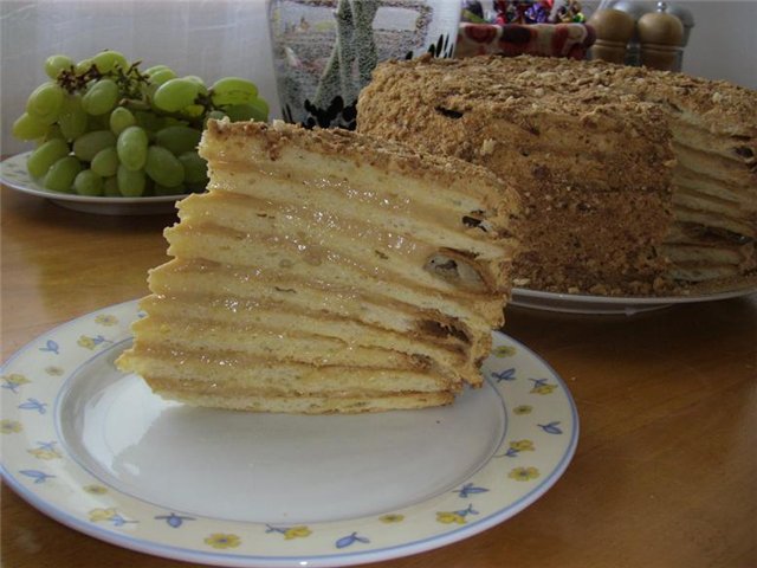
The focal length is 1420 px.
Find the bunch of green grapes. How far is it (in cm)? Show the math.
Location: (127, 127)
Edge pixels: (13, 134), (266, 113)
Size in the image = √((266 − 13)² + (134 − 113)²) = 254 px
Real size ≈ 15.3 cm
Distance from the camera = focal length × real size / size in the image = 1420 × 15.3 / 254 = 85.5 cm
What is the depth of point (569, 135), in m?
0.730
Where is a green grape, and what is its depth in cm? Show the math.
Location: (175, 95)
Edge pixels: (154, 102), (199, 86)
Size in the image = √((199 − 154)² + (102 − 86)²) = 48 px
Real size ≈ 2.9 cm
Distance from the camera = focal length × real size / size in the image = 1420 × 2.9 / 48 = 85.8 cm
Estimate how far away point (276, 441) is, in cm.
61.6
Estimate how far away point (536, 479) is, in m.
0.578
